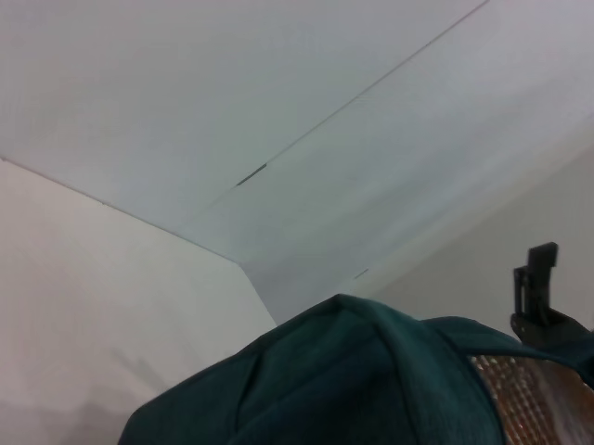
Input: Is the spot at pixel (205, 143) nearer to the point the photo was taken from than the spot at pixel (571, 44)?
[a] Yes [b] No
Output: a
Input: the depth at the spot at pixel (574, 247)?
[a] 2.309 meters [b] 1.565 meters
Output: b
Input: I'm trying to tell which is farther from the camera, the spot at pixel (588, 307) or the spot at pixel (130, 65).
[a] the spot at pixel (130, 65) [b] the spot at pixel (588, 307)
Output: b
Input: closer to camera: the spot at pixel (250, 330) or the spot at pixel (414, 290)?
[a] the spot at pixel (414, 290) [b] the spot at pixel (250, 330)
Output: b
Input: Next, the distance between the spot at pixel (130, 65) and the spot at pixel (414, 290).
[a] 1.990 meters [b] 1.322 meters
Output: b
